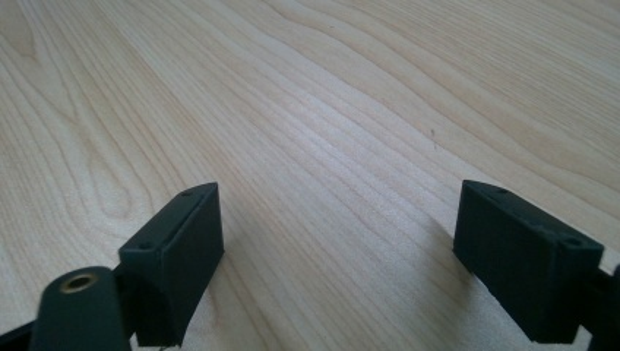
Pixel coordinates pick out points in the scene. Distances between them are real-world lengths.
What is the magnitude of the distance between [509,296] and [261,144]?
3.61 inches

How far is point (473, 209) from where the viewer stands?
0.079 metres

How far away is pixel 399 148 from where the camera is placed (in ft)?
0.401

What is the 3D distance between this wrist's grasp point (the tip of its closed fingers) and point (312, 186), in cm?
0.9

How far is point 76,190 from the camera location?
0.374ft

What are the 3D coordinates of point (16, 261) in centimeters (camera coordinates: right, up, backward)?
(-9.4, -2.8, -10.2)

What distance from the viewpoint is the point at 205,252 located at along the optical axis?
7.7 centimetres

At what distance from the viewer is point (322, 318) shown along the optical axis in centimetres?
9.3

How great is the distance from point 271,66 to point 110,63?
7.5 cm

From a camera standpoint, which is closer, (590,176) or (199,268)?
(199,268)

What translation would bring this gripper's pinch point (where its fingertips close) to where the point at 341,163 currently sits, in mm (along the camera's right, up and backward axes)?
(3, 11, -7)

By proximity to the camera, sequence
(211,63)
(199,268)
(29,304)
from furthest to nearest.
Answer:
(211,63) → (29,304) → (199,268)

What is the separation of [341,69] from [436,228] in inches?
3.18

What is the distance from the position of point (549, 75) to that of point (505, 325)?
0.113 meters

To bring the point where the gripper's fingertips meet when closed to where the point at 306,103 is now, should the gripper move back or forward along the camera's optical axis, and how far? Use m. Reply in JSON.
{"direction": "forward", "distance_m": 0.022}

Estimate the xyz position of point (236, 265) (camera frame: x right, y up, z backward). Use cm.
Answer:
(-2.3, -2.9, -10.1)

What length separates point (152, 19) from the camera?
0.163 metres

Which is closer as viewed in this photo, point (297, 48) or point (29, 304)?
point (29, 304)

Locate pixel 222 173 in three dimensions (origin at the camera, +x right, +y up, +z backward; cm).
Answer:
(-3.2, 0.1, -11.7)

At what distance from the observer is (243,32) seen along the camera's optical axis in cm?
15.7

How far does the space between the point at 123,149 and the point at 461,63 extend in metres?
0.150

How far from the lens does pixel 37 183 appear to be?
0.116 meters

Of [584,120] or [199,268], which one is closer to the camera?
[199,268]

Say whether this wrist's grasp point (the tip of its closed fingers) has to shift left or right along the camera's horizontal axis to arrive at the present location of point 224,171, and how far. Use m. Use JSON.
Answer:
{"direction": "left", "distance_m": 0.040}

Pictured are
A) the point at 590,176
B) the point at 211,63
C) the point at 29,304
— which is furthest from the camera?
the point at 211,63

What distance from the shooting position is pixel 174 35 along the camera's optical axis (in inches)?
6.14
